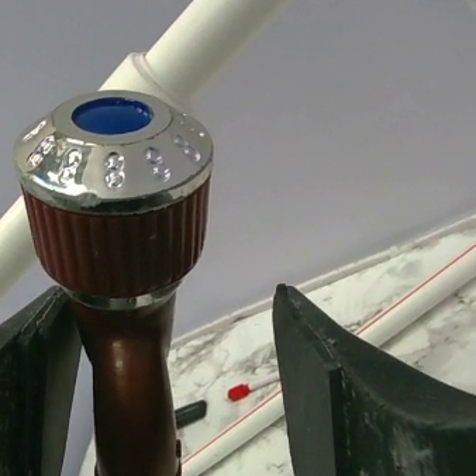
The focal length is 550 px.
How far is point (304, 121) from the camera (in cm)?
54.7
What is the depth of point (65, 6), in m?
0.483
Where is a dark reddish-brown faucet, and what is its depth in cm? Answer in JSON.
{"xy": [116, 164], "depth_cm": 9.5}
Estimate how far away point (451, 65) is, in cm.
46.8
